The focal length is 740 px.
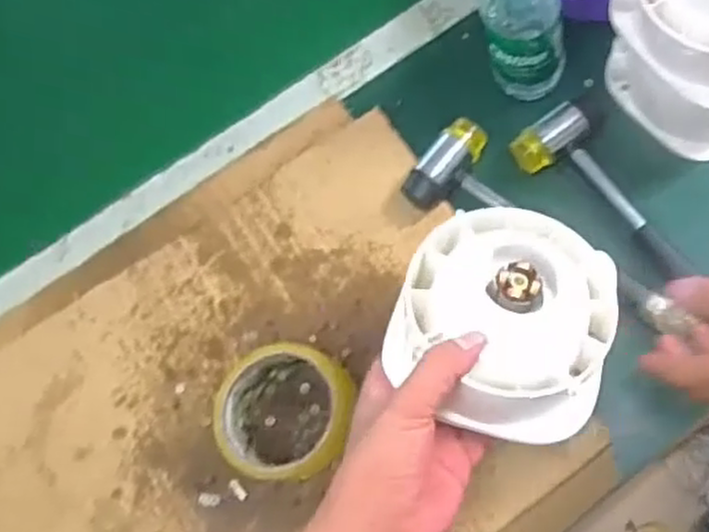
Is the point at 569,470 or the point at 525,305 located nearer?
the point at 525,305

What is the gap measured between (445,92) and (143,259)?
28.0cm

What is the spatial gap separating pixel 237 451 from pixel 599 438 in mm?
252

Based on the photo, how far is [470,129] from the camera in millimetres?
594

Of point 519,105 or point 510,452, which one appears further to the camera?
point 519,105

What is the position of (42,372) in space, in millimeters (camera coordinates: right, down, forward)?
(-228, 79, 654)

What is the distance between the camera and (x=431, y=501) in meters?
0.41

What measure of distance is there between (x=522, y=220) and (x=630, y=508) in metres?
0.90

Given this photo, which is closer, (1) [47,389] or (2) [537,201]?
(2) [537,201]

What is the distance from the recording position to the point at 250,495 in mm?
588

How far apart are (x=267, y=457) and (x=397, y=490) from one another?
0.748 ft

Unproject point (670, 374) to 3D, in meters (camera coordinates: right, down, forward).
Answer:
(0.191, 0.067, 0.423)

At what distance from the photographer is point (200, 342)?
62.8 centimetres

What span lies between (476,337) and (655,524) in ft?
3.08

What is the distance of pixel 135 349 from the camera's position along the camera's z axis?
64.0 centimetres

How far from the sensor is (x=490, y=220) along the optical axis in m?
0.47

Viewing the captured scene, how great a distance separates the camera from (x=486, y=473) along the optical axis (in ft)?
1.73

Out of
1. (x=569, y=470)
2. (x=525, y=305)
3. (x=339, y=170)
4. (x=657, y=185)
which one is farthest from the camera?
(x=339, y=170)

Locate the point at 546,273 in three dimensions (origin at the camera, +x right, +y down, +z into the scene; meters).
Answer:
(0.117, 0.005, 0.438)

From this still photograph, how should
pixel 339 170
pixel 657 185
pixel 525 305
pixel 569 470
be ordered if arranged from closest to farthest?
pixel 525 305
pixel 569 470
pixel 657 185
pixel 339 170

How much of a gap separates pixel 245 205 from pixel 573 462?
335mm

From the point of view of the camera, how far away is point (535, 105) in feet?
2.00

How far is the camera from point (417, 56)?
655 millimetres
